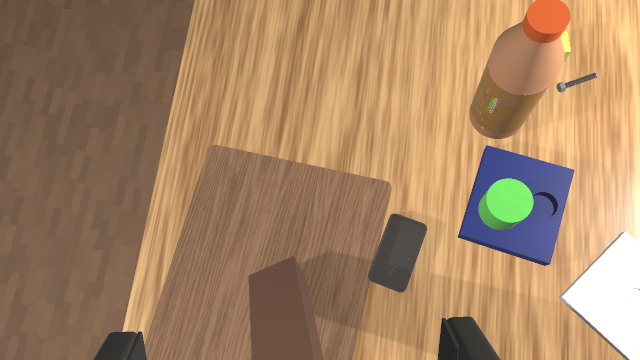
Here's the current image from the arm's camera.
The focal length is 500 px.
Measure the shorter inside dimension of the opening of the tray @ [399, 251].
37 millimeters.
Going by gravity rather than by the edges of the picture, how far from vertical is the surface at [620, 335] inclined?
90°.
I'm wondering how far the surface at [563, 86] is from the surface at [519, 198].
156 millimeters.
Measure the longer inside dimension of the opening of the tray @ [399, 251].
70 millimeters.
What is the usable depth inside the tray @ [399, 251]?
8 millimeters.
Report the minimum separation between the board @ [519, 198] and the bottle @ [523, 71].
15 millimeters.
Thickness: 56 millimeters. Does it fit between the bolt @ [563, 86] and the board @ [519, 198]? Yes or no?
Yes.
